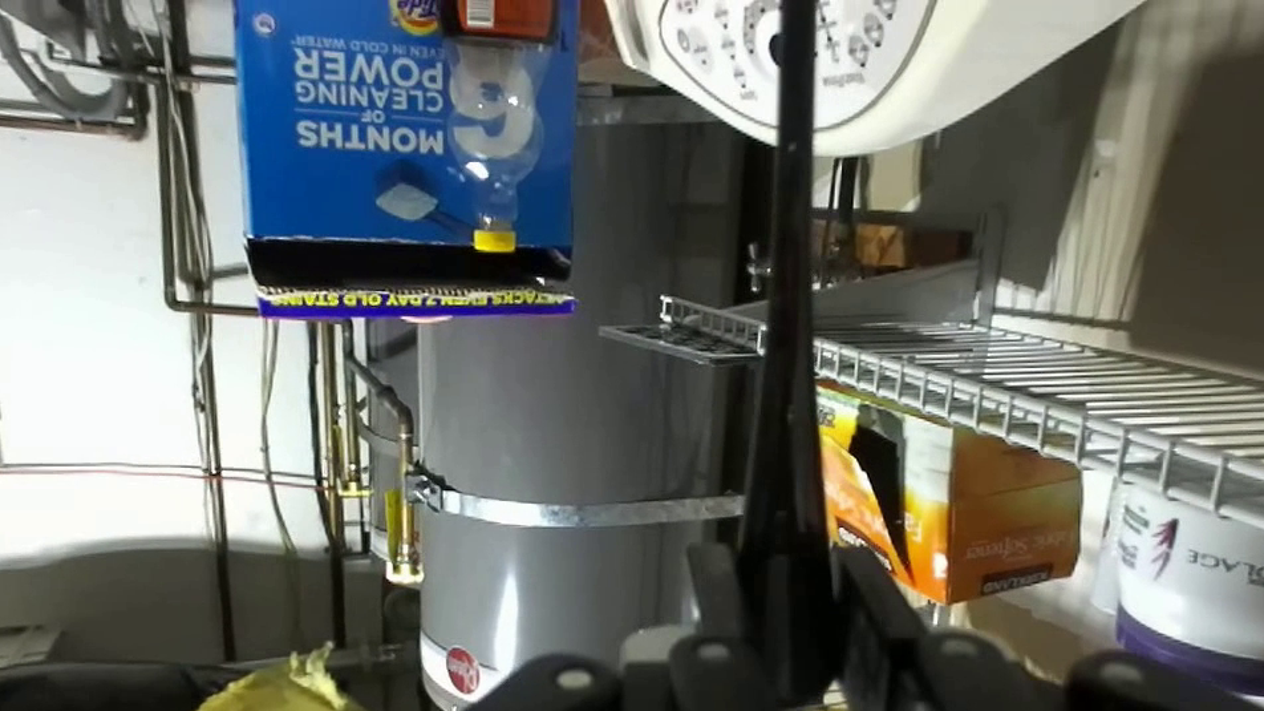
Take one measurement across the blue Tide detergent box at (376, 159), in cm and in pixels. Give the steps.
Real size ≈ 28.8 cm
Edges: (243, 159), (571, 159)
Size in the image = 571 − 243 = 328 px
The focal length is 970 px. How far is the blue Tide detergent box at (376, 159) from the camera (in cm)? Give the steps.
Distance from the camera = focal length × real size / size in the image = 970 × 28.8 / 328 = 85.2 cm
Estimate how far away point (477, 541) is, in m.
1.450
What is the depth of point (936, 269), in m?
0.989
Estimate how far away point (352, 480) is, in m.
2.385
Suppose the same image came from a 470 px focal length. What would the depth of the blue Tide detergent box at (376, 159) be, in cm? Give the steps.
Distance from the camera = focal length × real size / size in the image = 470 × 28.8 / 328 = 41.3 cm
